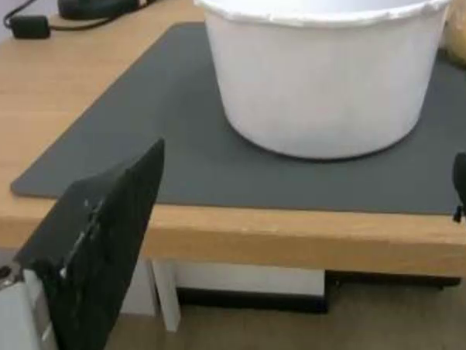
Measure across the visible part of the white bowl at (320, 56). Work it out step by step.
Physical span ≈ 18.0 cm
Endpoints: (213, 56), (434, 56)
Apparent span = 434 − 213 = 221 px
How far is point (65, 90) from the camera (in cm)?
45.2
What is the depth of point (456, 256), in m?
0.255
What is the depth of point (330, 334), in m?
1.206
